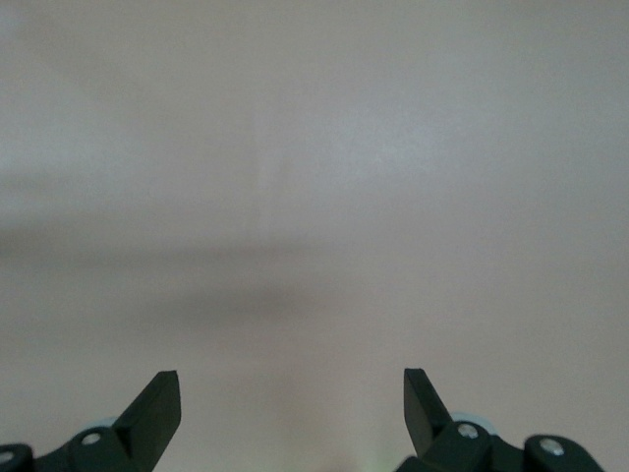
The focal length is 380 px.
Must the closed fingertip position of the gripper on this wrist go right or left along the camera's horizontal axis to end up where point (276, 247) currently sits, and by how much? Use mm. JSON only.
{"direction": "left", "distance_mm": 58}

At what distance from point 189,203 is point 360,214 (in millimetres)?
290

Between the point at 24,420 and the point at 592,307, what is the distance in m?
1.048

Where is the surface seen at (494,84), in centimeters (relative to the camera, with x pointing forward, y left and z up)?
(60.6, -28.5, 24.6)

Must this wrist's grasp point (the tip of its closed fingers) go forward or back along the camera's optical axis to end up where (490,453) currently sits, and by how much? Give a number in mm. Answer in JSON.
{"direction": "back", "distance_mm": 67}

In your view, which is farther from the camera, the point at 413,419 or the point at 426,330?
the point at 426,330

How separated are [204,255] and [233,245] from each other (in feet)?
0.174

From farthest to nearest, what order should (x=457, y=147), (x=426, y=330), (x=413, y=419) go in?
(x=426, y=330)
(x=457, y=147)
(x=413, y=419)

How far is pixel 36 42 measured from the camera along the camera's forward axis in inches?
24.34

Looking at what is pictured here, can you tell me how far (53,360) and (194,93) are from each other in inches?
21.42

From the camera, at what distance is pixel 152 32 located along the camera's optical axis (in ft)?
2.005

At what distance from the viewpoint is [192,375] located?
2.251 feet

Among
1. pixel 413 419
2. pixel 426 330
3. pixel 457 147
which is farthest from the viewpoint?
pixel 426 330

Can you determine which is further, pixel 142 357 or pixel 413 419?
pixel 142 357

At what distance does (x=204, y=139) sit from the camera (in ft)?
2.070

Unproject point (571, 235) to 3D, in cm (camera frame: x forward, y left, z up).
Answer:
(63.4, -42.8, 0.3)

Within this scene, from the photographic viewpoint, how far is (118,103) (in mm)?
627

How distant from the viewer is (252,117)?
0.624 metres

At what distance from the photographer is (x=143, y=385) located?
691 mm

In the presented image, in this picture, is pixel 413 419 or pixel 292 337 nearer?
pixel 413 419

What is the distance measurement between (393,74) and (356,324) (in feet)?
1.380

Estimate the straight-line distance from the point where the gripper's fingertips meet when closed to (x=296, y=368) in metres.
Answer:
0.544

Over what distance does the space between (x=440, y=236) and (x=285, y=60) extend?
386 millimetres

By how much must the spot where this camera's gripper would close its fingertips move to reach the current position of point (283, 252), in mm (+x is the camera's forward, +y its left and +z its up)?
(488, 46, 35)

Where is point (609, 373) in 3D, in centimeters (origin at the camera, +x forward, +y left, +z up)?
(66.3, -51.5, -23.9)

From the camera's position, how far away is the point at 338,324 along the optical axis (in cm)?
66.6

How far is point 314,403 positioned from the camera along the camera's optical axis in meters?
0.687
